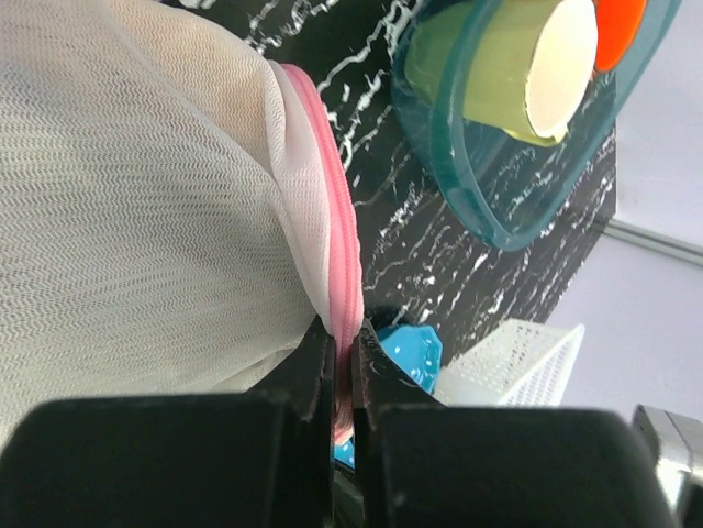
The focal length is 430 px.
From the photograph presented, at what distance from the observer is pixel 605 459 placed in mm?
33

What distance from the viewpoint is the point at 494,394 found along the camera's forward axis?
0.519m

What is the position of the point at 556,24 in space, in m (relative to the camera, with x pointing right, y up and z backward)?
(0.118, 0.141, -0.245)

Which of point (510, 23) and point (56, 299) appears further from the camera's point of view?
point (510, 23)

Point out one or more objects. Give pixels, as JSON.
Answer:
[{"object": "white mesh", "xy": [133, 187]}]

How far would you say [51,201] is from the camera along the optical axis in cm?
13.3

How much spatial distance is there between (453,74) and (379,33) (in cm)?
8.4

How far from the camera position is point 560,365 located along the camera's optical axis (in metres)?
0.676

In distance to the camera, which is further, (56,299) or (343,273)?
(56,299)

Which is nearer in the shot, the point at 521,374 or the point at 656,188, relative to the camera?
the point at 521,374

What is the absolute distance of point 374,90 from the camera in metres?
0.321

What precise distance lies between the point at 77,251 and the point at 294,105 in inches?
3.38

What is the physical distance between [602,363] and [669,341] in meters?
0.119

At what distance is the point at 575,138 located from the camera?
440 millimetres

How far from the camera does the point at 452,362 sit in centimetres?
61.3

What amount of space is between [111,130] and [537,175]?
0.534m

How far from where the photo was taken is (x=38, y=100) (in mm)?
129

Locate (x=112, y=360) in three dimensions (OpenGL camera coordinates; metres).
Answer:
(-0.085, -0.032, -0.149)
